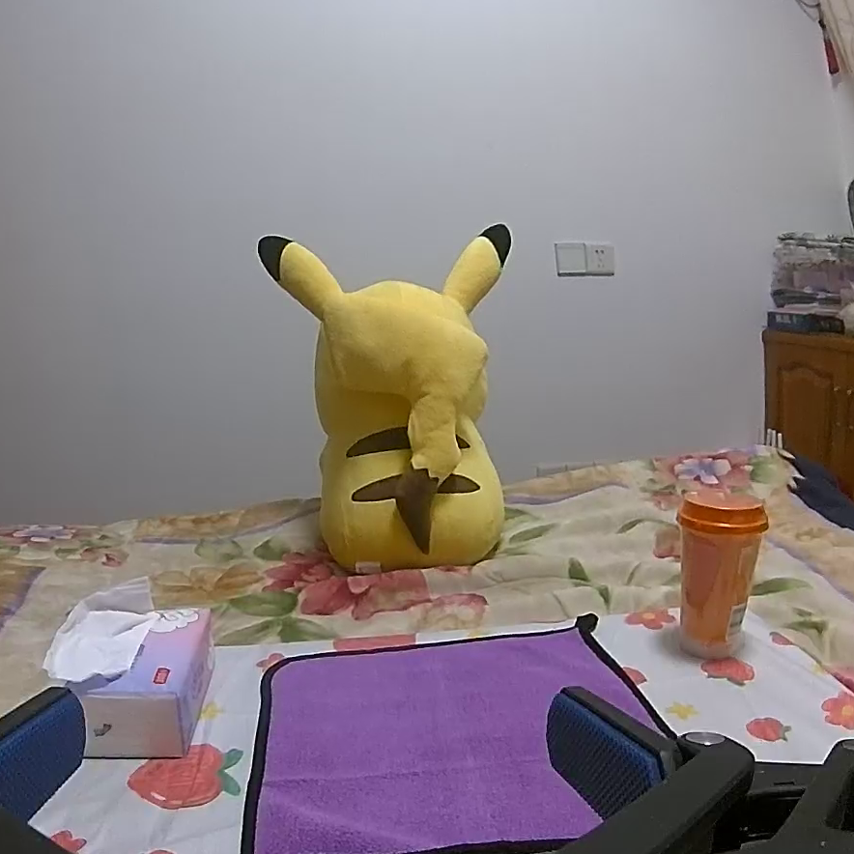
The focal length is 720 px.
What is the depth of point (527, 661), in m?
0.588
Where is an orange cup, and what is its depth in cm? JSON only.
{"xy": [725, 527], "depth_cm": 52.0}
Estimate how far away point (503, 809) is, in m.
0.410
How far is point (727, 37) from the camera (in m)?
1.548
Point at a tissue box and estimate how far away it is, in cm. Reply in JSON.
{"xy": [145, 711], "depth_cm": 48.8}
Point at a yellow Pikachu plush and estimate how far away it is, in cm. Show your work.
Position in the image: (412, 489)
Endpoints: (386, 281), (401, 568)
Span in pixels = √((401 − 386)² + (568 − 281)²) = 287 px
True span ≈ 35.8 cm
Distance = focal length × true span / span in pixels = 720 × 35.8 / 287 = 89.8 cm
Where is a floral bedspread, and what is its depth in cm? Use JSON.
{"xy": [590, 541], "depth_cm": 91.2}
